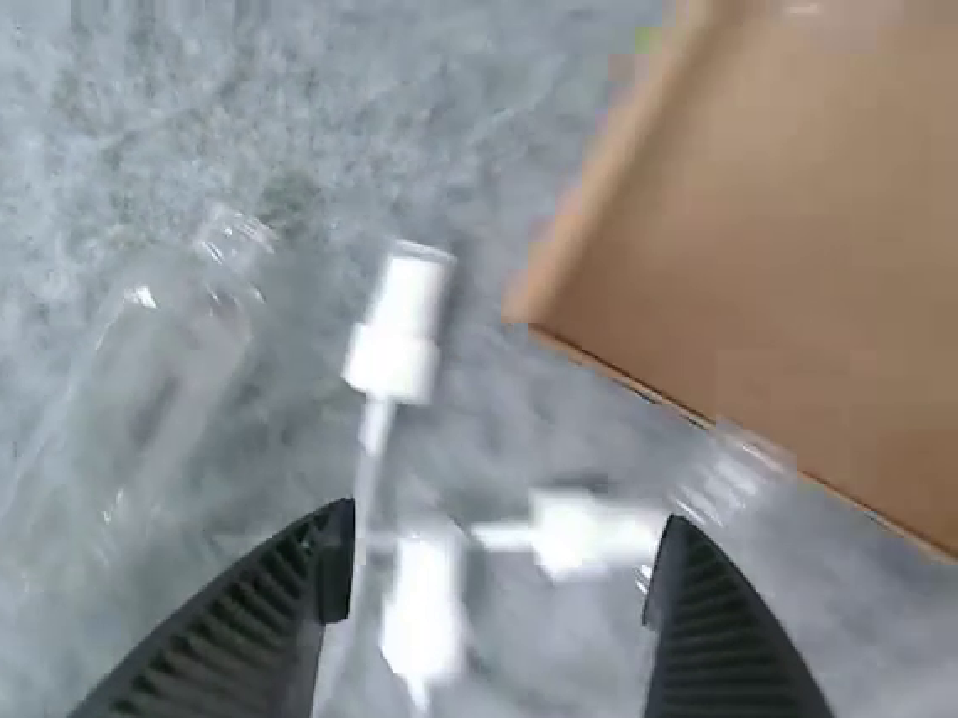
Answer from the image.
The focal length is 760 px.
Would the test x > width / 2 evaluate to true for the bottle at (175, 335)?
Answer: No
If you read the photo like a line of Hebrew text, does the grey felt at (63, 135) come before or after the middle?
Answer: After
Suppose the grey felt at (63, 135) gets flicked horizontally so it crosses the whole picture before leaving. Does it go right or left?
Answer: Right
